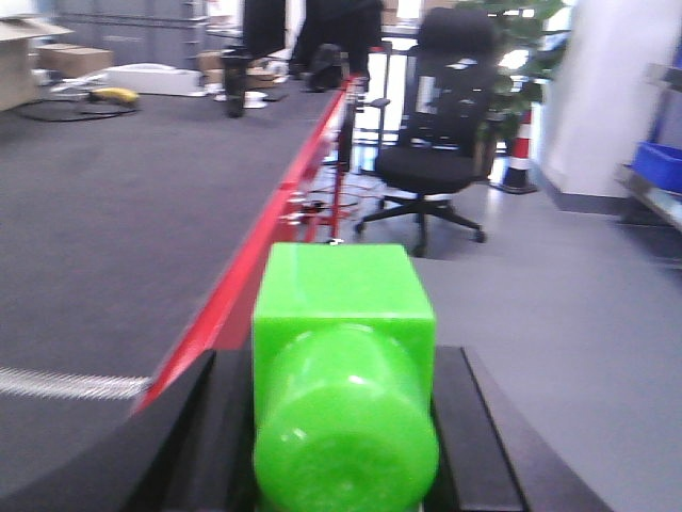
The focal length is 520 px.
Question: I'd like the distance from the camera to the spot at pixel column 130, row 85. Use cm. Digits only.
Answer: 172

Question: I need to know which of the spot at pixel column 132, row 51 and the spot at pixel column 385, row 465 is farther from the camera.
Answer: spot at pixel column 132, row 51

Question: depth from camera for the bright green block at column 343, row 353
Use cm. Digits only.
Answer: 8

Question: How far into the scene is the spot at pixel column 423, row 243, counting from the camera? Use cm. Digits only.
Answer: 235

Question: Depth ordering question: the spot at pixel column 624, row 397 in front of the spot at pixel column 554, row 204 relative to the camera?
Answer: yes

